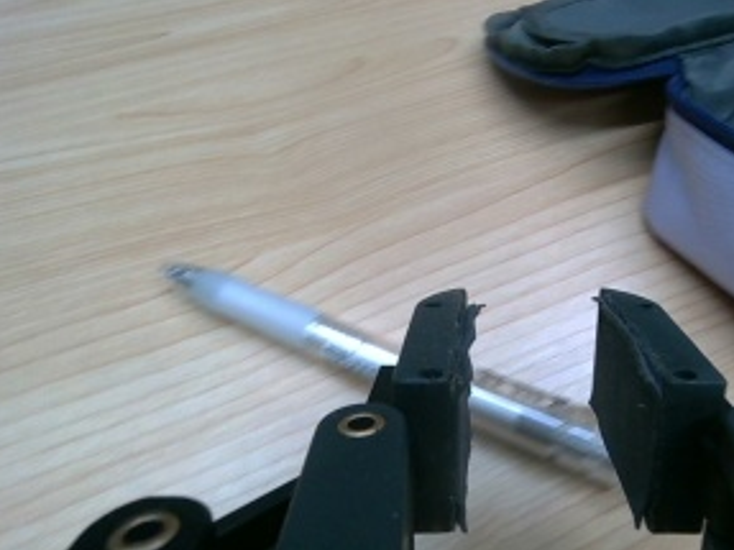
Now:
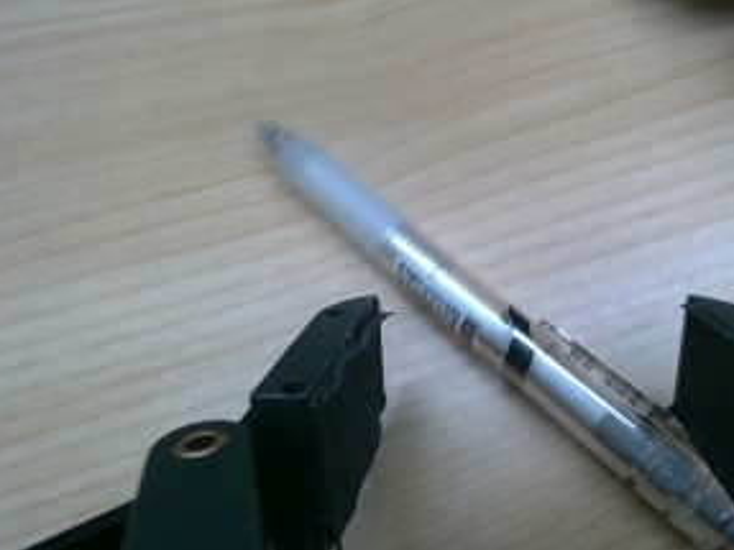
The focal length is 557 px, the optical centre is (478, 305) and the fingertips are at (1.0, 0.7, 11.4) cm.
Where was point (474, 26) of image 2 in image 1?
[377, 147]
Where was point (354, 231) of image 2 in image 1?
[275, 331]
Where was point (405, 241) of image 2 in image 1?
[329, 329]
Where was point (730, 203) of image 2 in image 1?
[590, 278]
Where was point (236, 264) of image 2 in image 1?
[176, 365]
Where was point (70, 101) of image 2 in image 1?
[14, 232]
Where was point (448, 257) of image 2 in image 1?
[369, 335]
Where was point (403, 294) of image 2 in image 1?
[333, 373]
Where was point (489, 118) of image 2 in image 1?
[393, 223]
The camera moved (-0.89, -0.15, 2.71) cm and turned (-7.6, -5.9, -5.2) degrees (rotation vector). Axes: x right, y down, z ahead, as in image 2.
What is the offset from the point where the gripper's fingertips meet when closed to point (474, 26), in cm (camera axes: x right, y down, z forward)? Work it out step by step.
Same point in image 1: (377, 147)
Lens distortion: small
Corrected for the turn = (377, 147) rotated by (7.6, 5.9, 5.2) degrees = (451, 60)
Shift in y = 60 - 26 = 34 px
Pixels from centre = 60 - 305 = -245 px
Depth = (focal length · move down - pixels from centre · move ahead) / shift = (557 · (-0.15) - (-245) · 2.71) / 34 = (-83.55 - (-663.95)) / 34 = 580.4 / 34 = 17.1 cm
Right of the camera = (x - centre x) · depth / focal length = (474 - 478) · 17.1 / 557 = -0.1 cm
Down from the camera = (y - centre y) · depth / focal length = (26 - 305) · 17.1 / 557 = -8.6 cm
Offset = (right, down, depth) - fingertips = (-0.1, -8.6, 17.1) - (1.0, 0.7, 11.4) = (-1.1, -9.3, 5.7) cm
Between the fingers? no
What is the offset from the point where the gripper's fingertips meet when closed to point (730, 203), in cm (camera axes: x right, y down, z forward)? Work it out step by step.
Same point in image 1: (590, 278)
Lens distortion: small
Corrected for the turn = (590, 278) rotated by (7.6, 5.9, 5.2) degrees = (659, 215)
Shift in x = 659 - 730 = -71 px
Pixels from centre = 659 - 478 = 181 px
Depth = (focal length · move right - pixels from centre · move ahead) / shift = (557 · (-0.89) - 181 · 2.71) / (-71) = (-495.73 - 490.51) / (-71) = -986.24 / (-71) = 13.9 cm
Right of the camera = (x - centre x) · depth / focal length = (730 - 478) · 13.9 / 557 = 6.3 cm
Down from the camera = (y - centre y) · depth / focal length = (203 - 305) · 13.9 / 557 = -2.5 cm
Offset = (right, down, depth) - fingertips = (6.3, -2.5, 13.9) - (1.0, 0.7, 11.4) = (5.3, -3.2, 2.5) cm
Between the fingers? no
